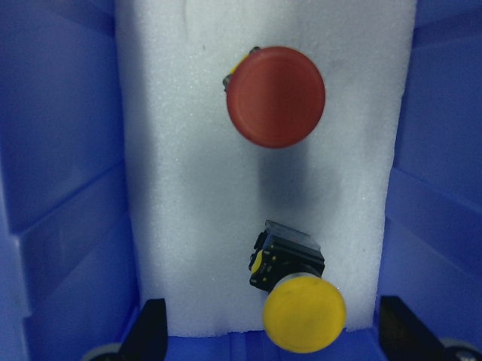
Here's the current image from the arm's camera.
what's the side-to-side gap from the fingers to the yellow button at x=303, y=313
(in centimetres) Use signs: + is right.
1.5

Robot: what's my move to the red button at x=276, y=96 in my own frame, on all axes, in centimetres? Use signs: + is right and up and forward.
(0.0, 9.2, -1.8)

